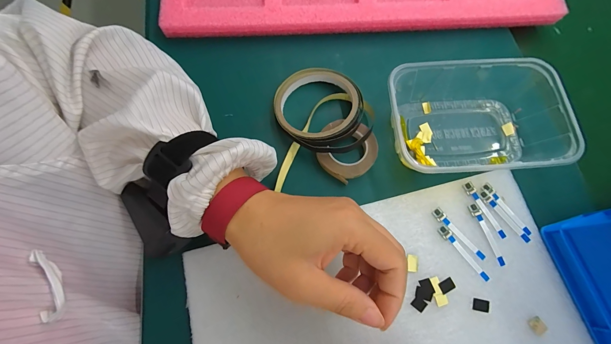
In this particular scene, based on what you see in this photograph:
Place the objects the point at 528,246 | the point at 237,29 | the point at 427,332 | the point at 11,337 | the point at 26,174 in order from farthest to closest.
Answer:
the point at 237,29
the point at 528,246
the point at 427,332
the point at 26,174
the point at 11,337

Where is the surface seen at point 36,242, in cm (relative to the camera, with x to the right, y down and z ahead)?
(-18.9, 5.0, 19.7)

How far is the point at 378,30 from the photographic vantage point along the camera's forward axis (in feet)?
1.147

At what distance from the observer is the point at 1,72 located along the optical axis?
0.584 ft

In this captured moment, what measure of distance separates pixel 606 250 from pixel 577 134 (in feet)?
0.344

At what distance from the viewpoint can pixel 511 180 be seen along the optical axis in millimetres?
285

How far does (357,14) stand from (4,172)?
35.4 cm

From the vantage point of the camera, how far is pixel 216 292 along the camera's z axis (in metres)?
0.243

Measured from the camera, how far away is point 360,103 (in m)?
0.292

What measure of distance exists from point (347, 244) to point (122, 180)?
0.186 metres

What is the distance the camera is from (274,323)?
238 millimetres

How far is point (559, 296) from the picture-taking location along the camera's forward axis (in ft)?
0.833

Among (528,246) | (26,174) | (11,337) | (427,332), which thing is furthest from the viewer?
(528,246)

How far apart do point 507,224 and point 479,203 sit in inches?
1.26

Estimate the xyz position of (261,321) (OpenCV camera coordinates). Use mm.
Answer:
(-37, 127, 238)

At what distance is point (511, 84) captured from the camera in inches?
11.80

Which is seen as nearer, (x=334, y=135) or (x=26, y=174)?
(x=26, y=174)

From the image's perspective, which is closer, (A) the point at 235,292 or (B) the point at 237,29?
(A) the point at 235,292

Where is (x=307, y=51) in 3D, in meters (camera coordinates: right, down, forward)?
(0.003, -0.145, 0.339)

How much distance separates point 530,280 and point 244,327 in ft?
0.856

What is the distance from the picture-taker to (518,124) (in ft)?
1.025

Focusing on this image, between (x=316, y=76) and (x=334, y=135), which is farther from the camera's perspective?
(x=316, y=76)

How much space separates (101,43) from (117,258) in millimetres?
194
